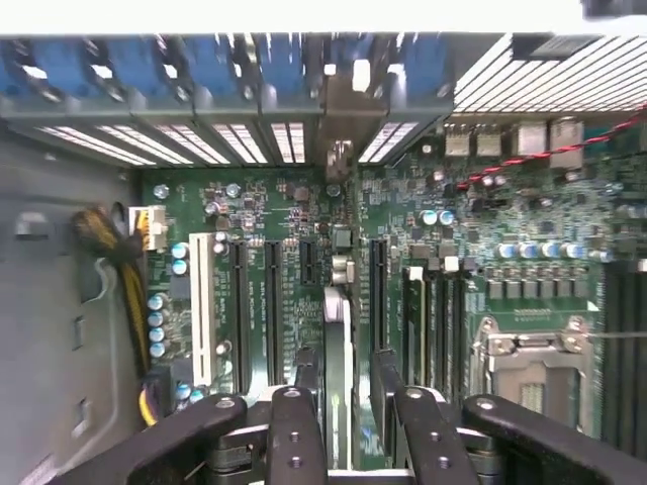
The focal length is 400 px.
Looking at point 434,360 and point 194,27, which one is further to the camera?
point 434,360

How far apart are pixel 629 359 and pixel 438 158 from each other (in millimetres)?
172

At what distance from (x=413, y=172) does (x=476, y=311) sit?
91 millimetres

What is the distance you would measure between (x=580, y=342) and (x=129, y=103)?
10.47 inches

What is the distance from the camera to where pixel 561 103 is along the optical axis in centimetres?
18.3

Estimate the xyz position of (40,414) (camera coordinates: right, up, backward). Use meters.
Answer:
(-0.108, -0.064, -0.150)

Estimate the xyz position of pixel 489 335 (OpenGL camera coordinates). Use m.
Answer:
(0.100, -0.053, -0.237)

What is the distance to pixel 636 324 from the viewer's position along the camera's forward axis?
240 millimetres

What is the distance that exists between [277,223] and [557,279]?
17.1cm

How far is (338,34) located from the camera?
93 millimetres

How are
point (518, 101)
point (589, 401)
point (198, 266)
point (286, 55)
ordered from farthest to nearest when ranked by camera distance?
1. point (589, 401)
2. point (198, 266)
3. point (518, 101)
4. point (286, 55)

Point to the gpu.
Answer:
(341, 334)

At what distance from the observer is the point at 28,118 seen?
125 mm

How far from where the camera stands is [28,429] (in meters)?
0.14

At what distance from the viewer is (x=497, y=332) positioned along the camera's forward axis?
0.780ft

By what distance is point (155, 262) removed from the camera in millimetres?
230

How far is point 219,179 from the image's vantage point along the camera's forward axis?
23.0cm

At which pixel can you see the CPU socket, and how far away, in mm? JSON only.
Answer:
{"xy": [531, 369], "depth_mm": 238}

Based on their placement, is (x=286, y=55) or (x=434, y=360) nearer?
(x=286, y=55)
